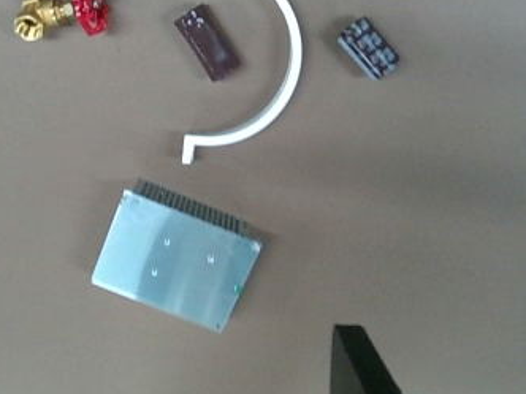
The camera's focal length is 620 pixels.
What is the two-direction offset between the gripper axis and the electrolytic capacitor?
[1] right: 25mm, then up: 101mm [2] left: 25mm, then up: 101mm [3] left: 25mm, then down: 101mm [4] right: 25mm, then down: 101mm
[1]
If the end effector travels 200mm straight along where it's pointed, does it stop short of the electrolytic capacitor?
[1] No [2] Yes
[2]
